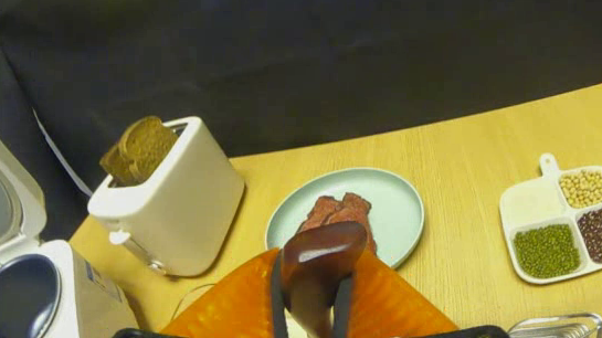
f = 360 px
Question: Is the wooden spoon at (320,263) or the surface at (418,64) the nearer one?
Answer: the wooden spoon at (320,263)

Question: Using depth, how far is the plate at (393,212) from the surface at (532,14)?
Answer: ~0.363m

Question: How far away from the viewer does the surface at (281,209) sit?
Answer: ~0.503m

